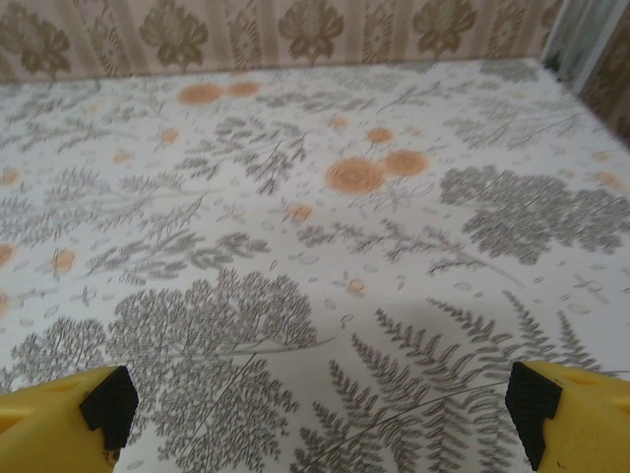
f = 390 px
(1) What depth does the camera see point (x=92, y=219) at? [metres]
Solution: 0.251 m
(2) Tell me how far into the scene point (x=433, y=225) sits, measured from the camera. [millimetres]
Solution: 244 mm
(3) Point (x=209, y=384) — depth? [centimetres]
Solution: 17.9 cm
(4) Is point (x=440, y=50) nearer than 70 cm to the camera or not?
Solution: Yep
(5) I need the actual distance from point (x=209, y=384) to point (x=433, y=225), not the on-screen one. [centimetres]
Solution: 16.0 cm
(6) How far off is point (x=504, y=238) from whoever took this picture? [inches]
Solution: 9.3 in
